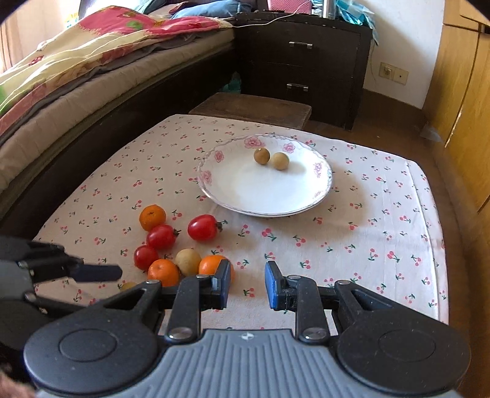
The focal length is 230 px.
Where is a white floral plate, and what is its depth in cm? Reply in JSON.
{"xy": [242, 185], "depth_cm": 32.1}
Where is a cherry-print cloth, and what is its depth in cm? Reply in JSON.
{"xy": [375, 232], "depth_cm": 26.4}
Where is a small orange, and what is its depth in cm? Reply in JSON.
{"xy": [153, 216], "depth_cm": 25.8}
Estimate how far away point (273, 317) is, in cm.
20.5
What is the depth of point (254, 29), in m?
0.719
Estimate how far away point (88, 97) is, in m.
0.322
